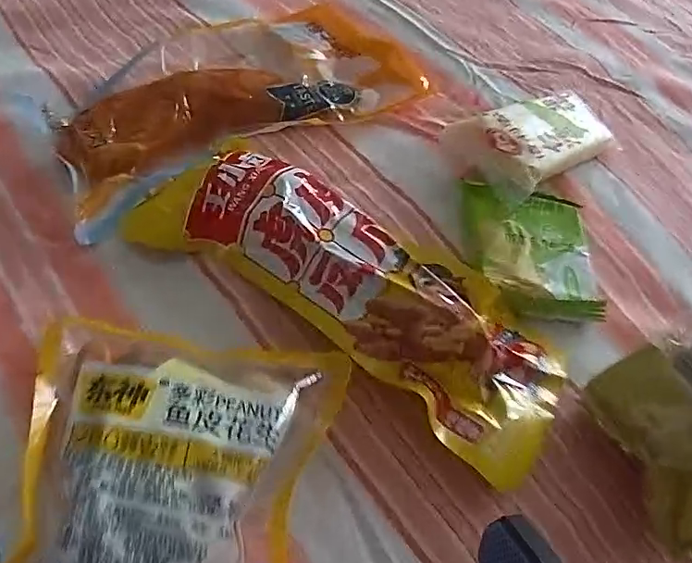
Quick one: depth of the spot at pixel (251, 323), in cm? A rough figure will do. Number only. 19
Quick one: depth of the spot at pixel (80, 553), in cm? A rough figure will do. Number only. 12
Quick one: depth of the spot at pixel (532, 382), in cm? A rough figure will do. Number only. 18
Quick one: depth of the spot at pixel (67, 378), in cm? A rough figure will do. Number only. 16
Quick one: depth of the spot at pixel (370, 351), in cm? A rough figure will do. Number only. 18
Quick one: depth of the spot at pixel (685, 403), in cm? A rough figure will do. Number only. 16
